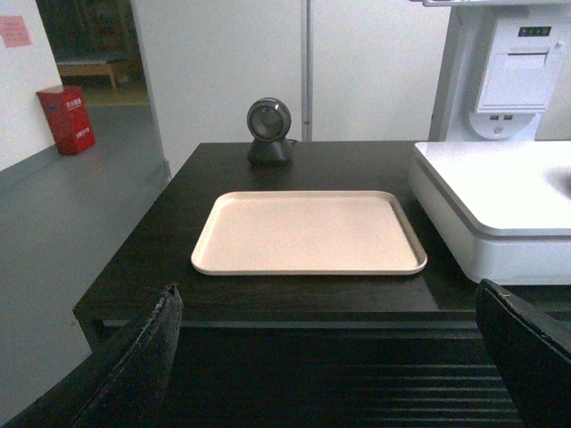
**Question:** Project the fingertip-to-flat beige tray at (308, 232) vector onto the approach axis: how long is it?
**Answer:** 37.0cm

